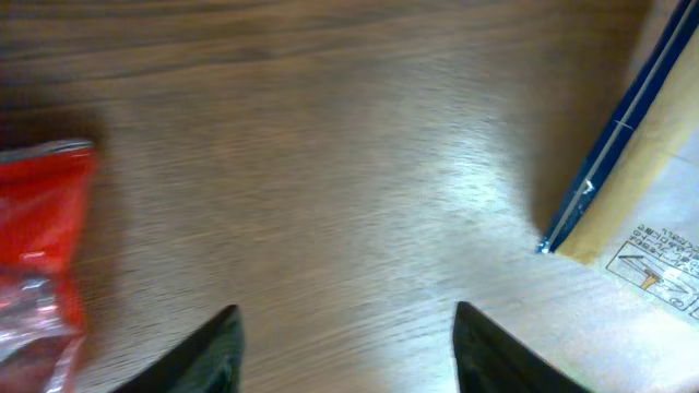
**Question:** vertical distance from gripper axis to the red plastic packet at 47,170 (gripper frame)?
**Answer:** up by 0.037 m

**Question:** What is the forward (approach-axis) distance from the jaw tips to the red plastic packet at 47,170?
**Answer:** 0.016 m

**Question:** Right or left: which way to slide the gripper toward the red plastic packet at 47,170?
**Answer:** left

